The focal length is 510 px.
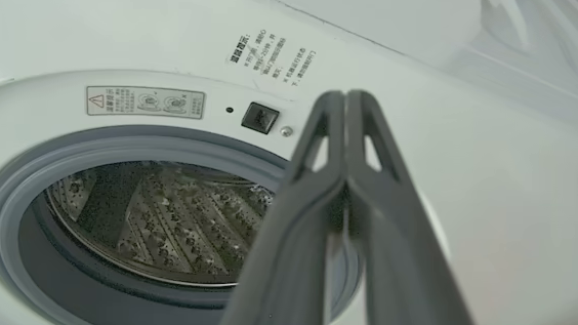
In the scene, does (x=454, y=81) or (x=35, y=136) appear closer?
(x=454, y=81)

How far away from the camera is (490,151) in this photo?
365mm

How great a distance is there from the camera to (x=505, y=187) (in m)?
0.389

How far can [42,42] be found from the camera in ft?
1.038

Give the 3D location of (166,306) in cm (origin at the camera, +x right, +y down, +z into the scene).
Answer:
(-14.4, 16.7, 65.4)

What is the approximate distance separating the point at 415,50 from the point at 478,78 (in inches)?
2.02

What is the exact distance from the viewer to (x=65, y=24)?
0.306 m

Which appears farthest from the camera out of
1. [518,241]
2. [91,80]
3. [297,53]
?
[518,241]

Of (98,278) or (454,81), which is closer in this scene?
(454,81)

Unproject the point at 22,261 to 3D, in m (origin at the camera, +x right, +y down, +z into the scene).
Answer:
(-0.246, 0.089, 0.512)

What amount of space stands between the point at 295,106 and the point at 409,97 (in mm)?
83

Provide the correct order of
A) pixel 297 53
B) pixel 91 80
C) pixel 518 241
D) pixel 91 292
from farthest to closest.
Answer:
pixel 91 292, pixel 518 241, pixel 91 80, pixel 297 53

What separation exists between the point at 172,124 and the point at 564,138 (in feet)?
0.948

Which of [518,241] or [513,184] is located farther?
[518,241]

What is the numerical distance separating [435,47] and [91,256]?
476mm

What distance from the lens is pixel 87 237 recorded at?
25.14 inches

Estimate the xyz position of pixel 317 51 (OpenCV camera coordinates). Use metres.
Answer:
(0.017, -0.069, 0.310)

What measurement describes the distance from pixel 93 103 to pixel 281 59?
146mm

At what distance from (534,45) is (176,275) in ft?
1.684

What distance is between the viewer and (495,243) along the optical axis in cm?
43.9

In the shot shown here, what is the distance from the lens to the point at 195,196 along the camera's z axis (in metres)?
0.905

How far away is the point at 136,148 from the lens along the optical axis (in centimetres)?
40.0

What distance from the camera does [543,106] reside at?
353mm
